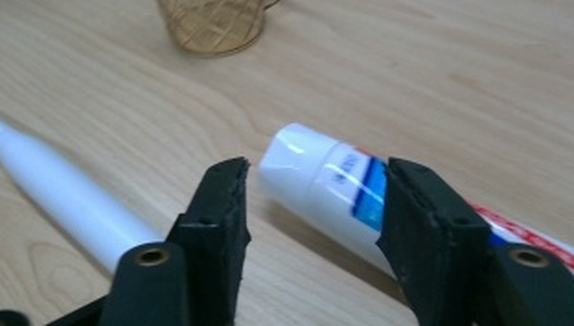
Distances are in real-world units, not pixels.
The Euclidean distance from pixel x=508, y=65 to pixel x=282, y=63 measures 14.5cm.
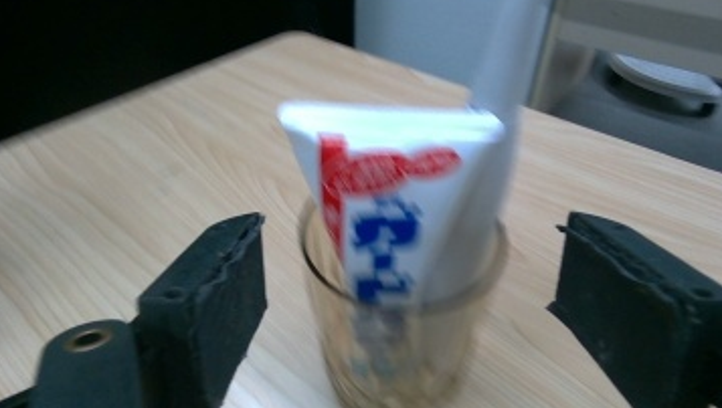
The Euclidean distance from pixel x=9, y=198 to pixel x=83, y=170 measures 5.4cm.
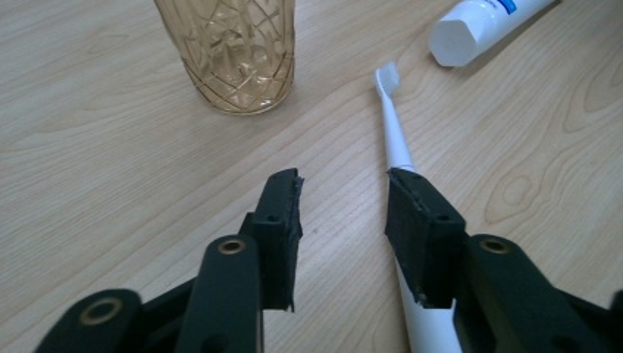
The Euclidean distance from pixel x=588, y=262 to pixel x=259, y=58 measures 21.9cm.
